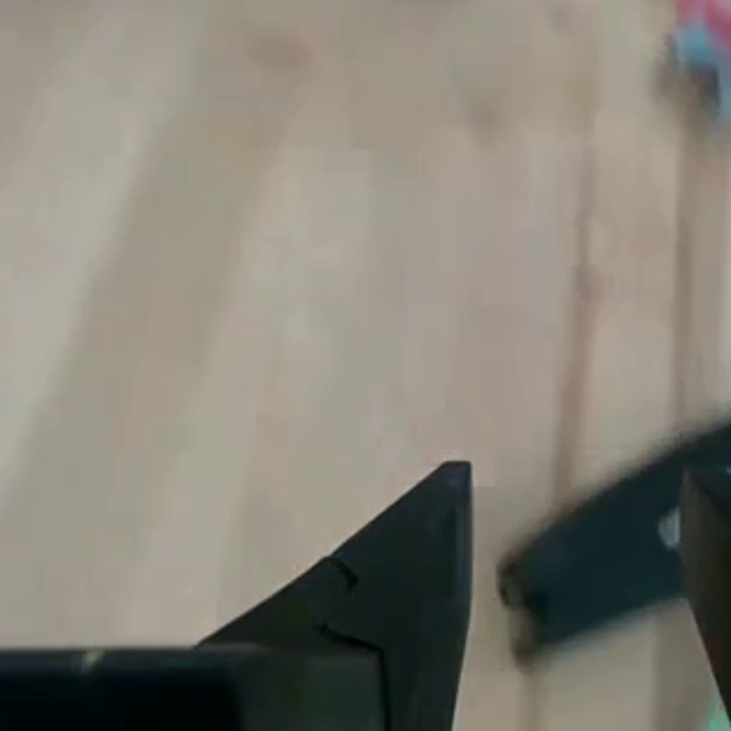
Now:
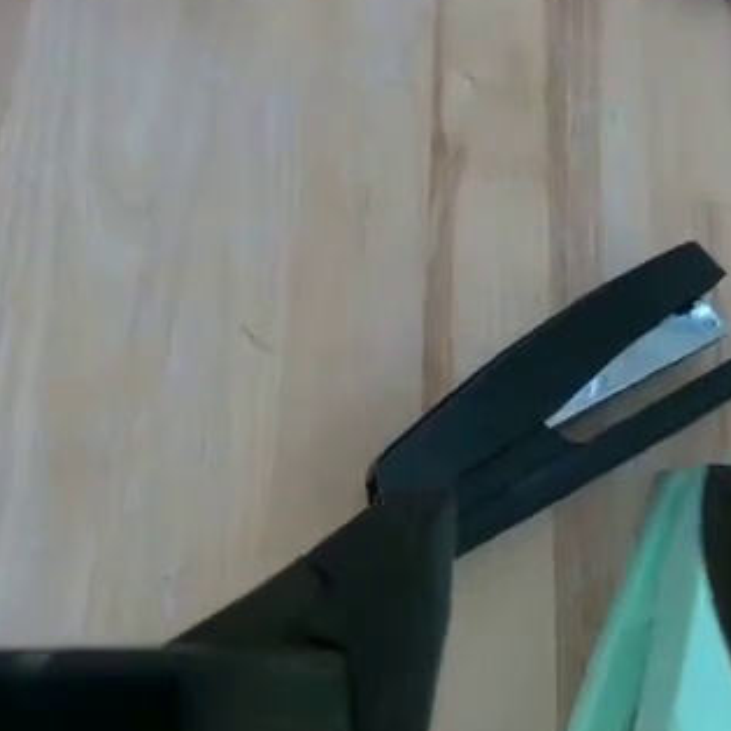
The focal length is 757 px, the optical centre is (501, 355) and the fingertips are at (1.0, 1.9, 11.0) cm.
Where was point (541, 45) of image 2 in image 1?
[674, 206]
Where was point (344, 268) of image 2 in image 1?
[495, 384]
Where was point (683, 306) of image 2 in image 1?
out of view
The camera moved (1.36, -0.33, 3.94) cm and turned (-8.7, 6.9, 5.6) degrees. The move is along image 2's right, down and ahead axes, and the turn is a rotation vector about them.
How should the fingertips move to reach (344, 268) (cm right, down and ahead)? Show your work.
Same point in image 1: (495, 384)
Lens distortion: small
With the camera's turn undone = (495, 384) rotated by (8.7, -6.9, -5.6) degrees = (400, 273)
Shift in x = 400 - 344 = 56 px
Pixels from centre = 400 - 501 = -101 px
Depth = (focal length * move right - pixels from centre * move ahead) / shift = (757 * 1.36 - (-101) * 3.94) / 56 = (1029.52 - (-397.94)) / 56 = 1427.46 / 56 = 25.5 cm
Right of the camera = (x - centre x) * depth / focal length = (344 - 501) * 25.5 / 757 = -5.3 cm
Down from the camera = (y - centre y) * depth / focal length = (268 - 355) * 25.5 / 757 = -2.9 cm
From the fingertips = (right, down, depth) - fingertips = (-5.3, -2.9, 25.5) - (1.0, 1.9, 11.0) = (-6.3, -4.8, 14.5) cm
Is that point where the fingertips would close? no
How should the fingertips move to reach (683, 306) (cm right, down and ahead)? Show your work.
Same point in image 1: out of view, so can't triangulate
Depth by eye ≈ 26.1 cm
Right of the camera = (x - centre x) * depth / focal length = (683 - 501) * 26.1 / 757 = 6.3 cm
Down from the camera = (y - centre y) * depth / focal length = (306 - 355) * 26.1 / 757 = -1.7 cm
From the fingertips = (right, down, depth) - fingertips = (6.3, -1.7, 26.1) - (1.0, 1.9, 11.0) = (5.3, -3.6, 15.1) cm
Is that point where the fingertips would close? no
